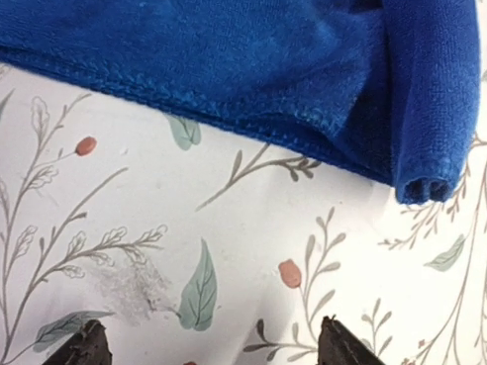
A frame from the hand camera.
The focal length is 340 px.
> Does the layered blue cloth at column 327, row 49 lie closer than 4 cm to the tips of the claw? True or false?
false
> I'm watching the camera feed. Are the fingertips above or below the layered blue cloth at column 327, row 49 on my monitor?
below
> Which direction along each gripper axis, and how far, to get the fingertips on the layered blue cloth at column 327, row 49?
right: 4.1 cm, up: 7.7 cm and forward: 5.9 cm
